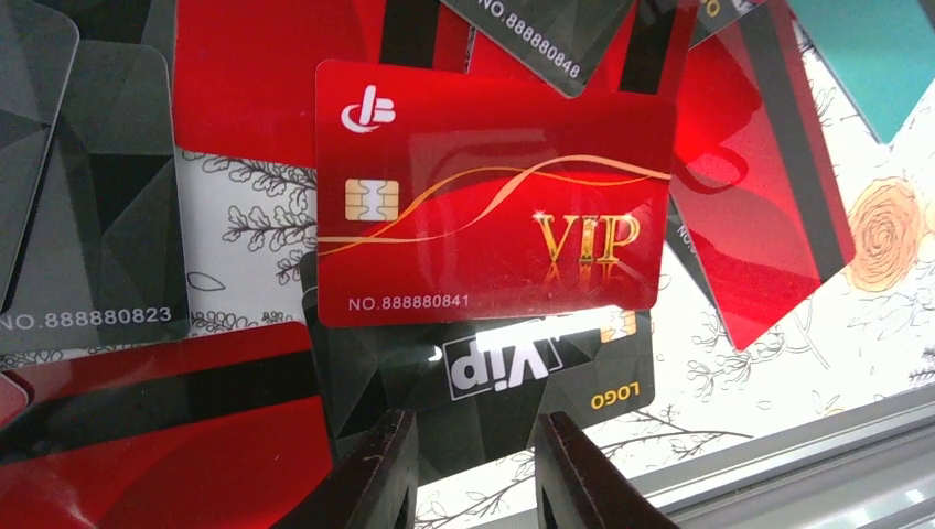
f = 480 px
Q1. What's the sideways correction so the jaws line up with the black VIP card near [485, 375]? In millimetres, please. Roughly is fine. Number only. Positive means right.
A1. +2

Q2. Need to align with the metal rail near [794, 463]: what's my horizontal and vertical correction? In millimetres, please. Roughly is fine. Number only. Use signs: + is right and down.
A2. (+107, +57)

Q3. If we only count the gripper's forward direction, how far is the black VIP card near [485, 375] from the fingertips? In millimetres, please. Roughly is fine. Number only.
A3. 22

Q4. Relative to the gripper, how far over to the left or right is the red VIP card near [491, 209]? In millimetres, please. Roughly is fine. Number only. Use signs: + is right.
A4. +3

Q5. How far in the gripper's pointing direction does the metal rail near [794, 463] lie beyond the fingertips? In millimetres, please. Roughly is fine. Number only.
A5. 46

Q6. How far forward, along the gripper's axis, is the red VIP card near [491, 209] from the tips of the jaws? In millimetres, please. Roughly is fine. Number only.
A6. 32

